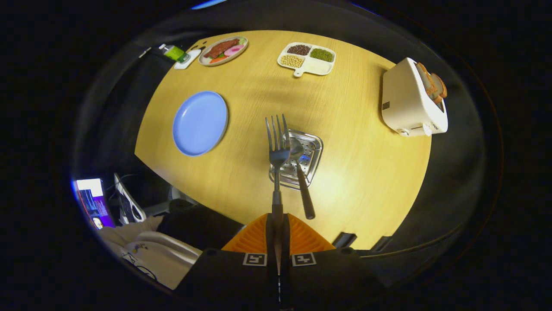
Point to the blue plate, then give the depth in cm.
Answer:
(200, 122), 34.7 cm

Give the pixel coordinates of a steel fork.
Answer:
[278,144]

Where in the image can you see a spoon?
(299,166)

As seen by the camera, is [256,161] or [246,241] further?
[256,161]

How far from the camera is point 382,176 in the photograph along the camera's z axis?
0.929ft

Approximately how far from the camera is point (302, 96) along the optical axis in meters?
0.314

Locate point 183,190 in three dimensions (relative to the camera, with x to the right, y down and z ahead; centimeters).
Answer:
(-30.9, 10.7, 37.0)

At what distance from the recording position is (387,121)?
0.255 meters

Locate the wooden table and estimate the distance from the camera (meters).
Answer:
(366, 173), 0.290 meters

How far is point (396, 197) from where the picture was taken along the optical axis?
0.902 feet

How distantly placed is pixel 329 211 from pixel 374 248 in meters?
0.260

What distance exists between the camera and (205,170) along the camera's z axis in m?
0.354

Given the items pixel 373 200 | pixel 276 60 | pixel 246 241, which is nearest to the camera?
pixel 246 241

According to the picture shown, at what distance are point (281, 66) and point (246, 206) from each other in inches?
17.94

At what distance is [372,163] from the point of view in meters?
0.288

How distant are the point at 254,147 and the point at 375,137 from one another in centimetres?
30.1

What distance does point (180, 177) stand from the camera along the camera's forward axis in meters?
0.370

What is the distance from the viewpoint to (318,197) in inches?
12.17

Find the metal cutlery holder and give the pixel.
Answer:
(311, 151)

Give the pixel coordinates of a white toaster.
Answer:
(409,101)

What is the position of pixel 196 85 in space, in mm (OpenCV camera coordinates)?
(-290, -303, 360)

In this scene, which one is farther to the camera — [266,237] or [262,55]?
[262,55]

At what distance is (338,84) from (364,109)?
0.328ft
